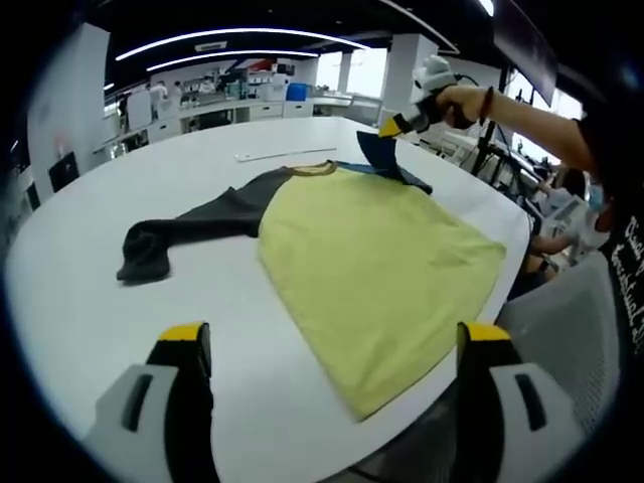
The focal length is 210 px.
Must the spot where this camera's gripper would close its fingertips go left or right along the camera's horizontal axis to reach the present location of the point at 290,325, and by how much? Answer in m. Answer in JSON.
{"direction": "left", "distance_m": 0.036}

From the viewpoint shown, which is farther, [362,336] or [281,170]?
[281,170]

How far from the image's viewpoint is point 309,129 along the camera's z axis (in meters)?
0.823

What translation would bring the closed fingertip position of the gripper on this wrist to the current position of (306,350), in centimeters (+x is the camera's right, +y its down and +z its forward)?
(-1.9, 5.0, 4.4)

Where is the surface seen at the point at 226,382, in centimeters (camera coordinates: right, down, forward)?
(-8.8, 12.3, 13.2)

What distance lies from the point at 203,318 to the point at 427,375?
0.733ft

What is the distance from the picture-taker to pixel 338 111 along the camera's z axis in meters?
2.950

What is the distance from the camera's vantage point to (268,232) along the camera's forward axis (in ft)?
0.913

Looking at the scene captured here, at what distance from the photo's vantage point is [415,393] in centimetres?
13.8

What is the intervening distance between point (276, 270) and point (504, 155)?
2.870 feet

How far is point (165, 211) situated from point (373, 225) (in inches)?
14.49

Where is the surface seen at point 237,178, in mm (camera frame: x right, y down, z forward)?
(-198, -124, 408)

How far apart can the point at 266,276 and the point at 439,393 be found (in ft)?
0.718

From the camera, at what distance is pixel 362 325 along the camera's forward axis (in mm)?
192

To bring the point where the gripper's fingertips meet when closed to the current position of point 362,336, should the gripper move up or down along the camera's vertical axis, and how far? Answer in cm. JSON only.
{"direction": "down", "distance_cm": 4.3}

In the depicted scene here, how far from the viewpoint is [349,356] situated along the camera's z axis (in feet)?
0.544

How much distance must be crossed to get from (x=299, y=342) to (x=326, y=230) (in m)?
0.162

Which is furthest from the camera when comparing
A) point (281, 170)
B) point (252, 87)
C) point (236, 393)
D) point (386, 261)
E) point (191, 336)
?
point (252, 87)

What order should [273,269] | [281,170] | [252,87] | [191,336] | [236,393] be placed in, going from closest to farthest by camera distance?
[191,336], [236,393], [273,269], [281,170], [252,87]

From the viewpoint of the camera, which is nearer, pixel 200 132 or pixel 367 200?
pixel 367 200

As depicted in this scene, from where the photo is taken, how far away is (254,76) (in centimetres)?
441.8

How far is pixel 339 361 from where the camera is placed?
0.162 meters

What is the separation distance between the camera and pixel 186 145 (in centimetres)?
61.7

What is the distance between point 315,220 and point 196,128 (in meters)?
3.218

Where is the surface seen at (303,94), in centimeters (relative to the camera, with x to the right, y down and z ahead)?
(-35.6, -182.9, 225.9)

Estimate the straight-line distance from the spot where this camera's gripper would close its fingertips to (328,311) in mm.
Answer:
81

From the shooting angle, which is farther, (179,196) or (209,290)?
(179,196)
